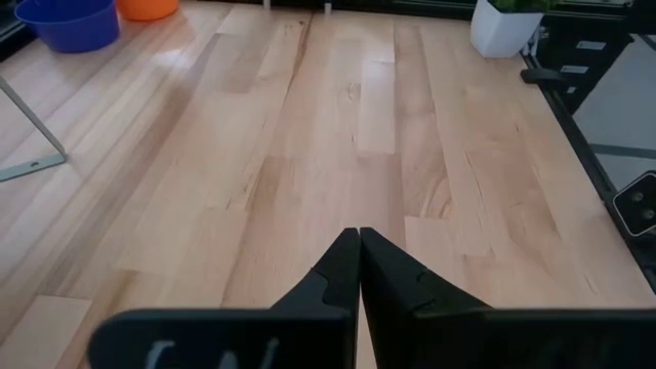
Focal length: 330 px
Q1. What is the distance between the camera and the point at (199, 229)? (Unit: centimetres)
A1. roughly 28.9 centimetres

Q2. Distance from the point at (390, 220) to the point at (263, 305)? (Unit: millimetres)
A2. roughly 131 millimetres

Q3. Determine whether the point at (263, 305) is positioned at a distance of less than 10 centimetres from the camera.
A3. no

